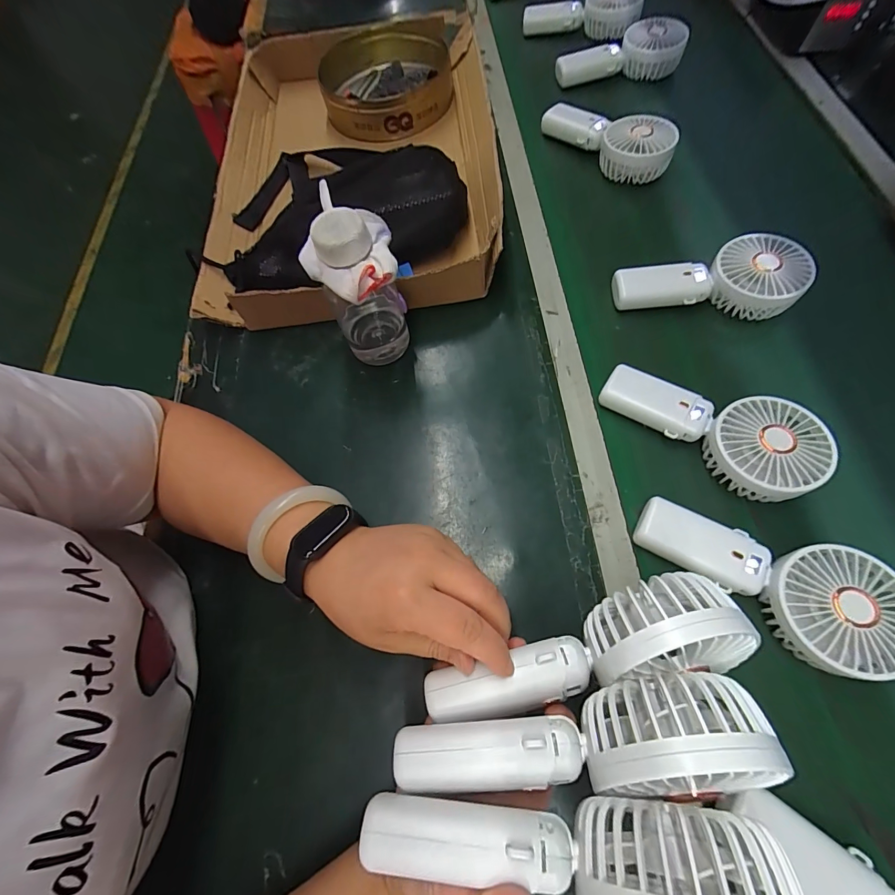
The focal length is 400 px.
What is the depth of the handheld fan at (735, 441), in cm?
36.3
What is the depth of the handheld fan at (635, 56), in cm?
61.6
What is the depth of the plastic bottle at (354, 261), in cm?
37.3
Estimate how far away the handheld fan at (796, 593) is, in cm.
30.1
